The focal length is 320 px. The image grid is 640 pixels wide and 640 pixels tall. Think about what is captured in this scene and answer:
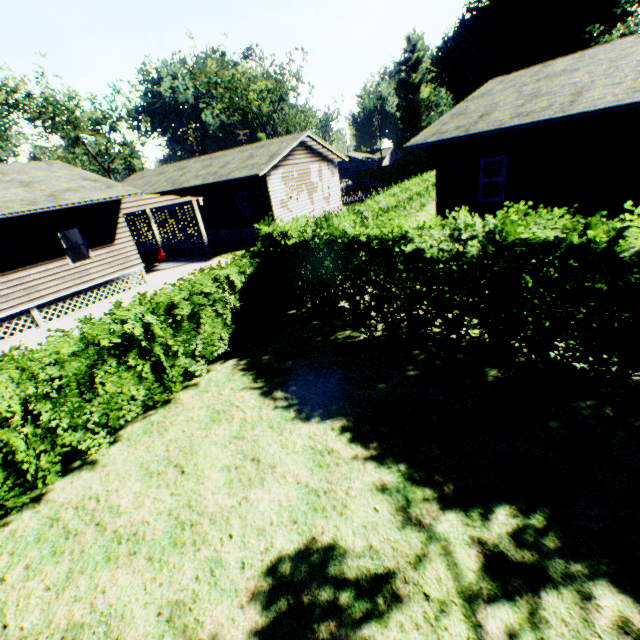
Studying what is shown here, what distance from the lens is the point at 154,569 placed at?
4.07 meters

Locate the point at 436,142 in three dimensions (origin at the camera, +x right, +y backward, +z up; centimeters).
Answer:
(453, -1245, 691)

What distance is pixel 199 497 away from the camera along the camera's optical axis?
491cm

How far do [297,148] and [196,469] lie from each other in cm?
2325

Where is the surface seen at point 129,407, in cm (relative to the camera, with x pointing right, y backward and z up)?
(-374, -628, -172)

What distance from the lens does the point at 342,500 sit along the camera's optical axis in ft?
14.8

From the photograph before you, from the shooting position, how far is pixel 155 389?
6.75 m

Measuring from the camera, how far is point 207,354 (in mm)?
7984

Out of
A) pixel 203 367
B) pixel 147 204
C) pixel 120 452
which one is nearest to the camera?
pixel 120 452

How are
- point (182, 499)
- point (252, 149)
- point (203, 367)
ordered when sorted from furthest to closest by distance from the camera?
point (252, 149) → point (203, 367) → point (182, 499)

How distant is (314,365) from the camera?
7715 mm

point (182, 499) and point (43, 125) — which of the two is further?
point (43, 125)

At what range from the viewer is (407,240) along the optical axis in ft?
21.2

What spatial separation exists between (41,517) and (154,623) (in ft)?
9.69

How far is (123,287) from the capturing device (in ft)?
53.3

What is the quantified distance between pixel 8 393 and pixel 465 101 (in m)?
18.8

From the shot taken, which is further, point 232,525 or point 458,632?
point 232,525

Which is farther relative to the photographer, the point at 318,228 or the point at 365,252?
the point at 318,228

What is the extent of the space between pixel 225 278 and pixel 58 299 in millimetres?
10552

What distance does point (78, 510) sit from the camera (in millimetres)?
5043

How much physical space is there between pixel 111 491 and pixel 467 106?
58.8 ft

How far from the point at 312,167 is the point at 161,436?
23711 millimetres

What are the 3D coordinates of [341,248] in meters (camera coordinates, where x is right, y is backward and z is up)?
(0.50, -7.50, 1.68)
